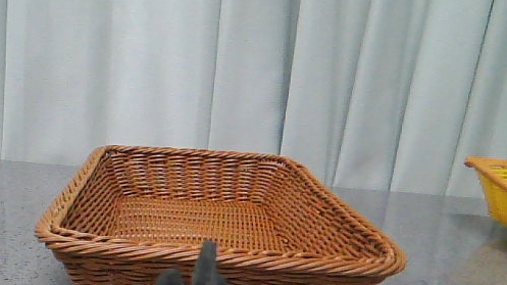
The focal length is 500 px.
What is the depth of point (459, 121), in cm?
79.6
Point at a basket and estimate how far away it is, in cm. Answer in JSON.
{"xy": [135, 216], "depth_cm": 53.7}
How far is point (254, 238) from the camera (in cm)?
49.7
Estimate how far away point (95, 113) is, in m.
0.767
